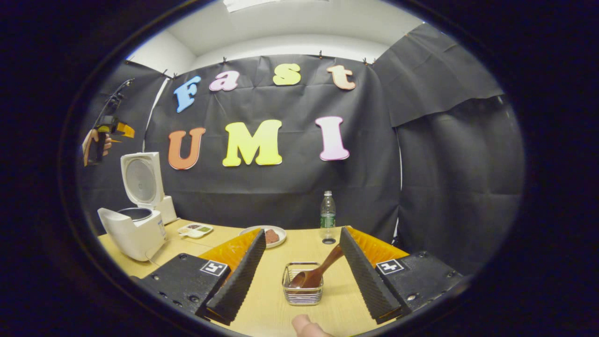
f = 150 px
Tell me the distance from the viewpoint to the white plate at pixel (282, 238).
It's 53.1 centimeters away.
The spot at pixel (417, 126) nearer to the lens than the wooden spoon at pixel (318, 274)? (Y/N)
N
What's the depth of the small compartment tray at pixel (195, 229) in this frame?
54.4 centimeters from the camera.
